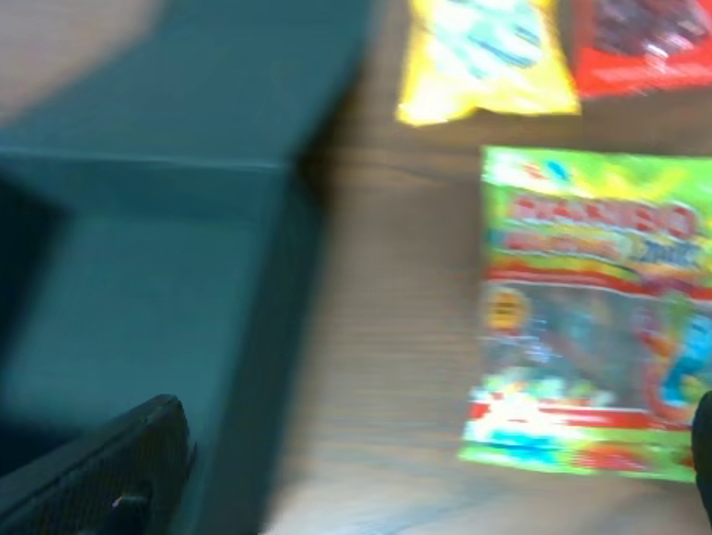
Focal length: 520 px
Shifting my gaze from the red pack at (652, 47) to the yellow pack at (485, 61) in this shot, do my eyes move left or right? -> left
Sweeping your eyes across from the right edge, would the red pack at (652, 47) be seen after or before the midpoint? -> before
